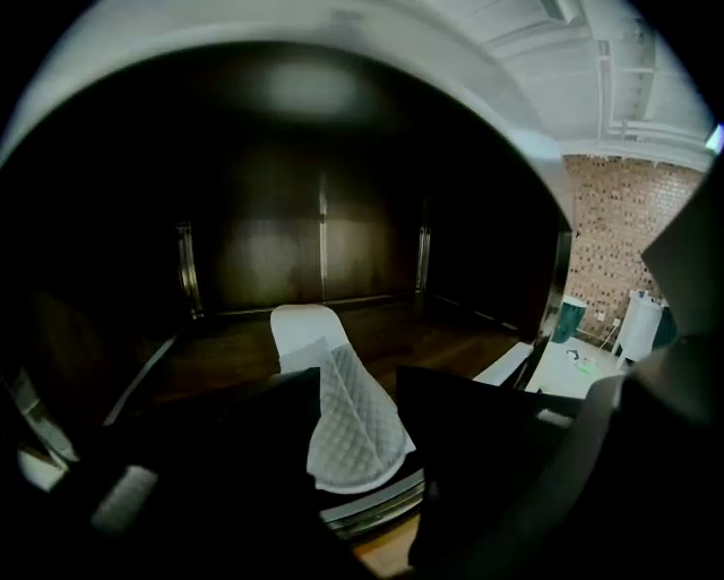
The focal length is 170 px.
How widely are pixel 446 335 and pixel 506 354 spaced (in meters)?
0.127

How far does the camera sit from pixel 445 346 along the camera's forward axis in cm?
30.7

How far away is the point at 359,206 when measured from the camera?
17.94 inches

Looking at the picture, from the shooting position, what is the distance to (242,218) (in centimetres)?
35.5

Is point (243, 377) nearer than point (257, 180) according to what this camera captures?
Yes

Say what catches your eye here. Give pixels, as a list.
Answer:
- white quilted slipper (341,428)

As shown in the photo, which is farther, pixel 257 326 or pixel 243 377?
pixel 257 326

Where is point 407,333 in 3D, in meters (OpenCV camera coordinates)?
(0.099, 0.105, 0.361)

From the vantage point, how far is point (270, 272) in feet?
1.350

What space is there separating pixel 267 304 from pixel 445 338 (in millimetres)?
444

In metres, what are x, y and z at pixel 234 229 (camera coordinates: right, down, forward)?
(-0.316, -0.140, 0.354)

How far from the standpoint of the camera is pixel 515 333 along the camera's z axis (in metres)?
0.319

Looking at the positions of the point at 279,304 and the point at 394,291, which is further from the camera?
the point at 394,291

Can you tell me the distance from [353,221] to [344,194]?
7.9cm

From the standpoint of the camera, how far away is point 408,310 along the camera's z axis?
47.9cm

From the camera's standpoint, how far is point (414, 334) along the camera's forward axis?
13.97 inches

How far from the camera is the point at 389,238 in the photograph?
0.516 m

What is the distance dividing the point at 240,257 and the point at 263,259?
5.9 cm
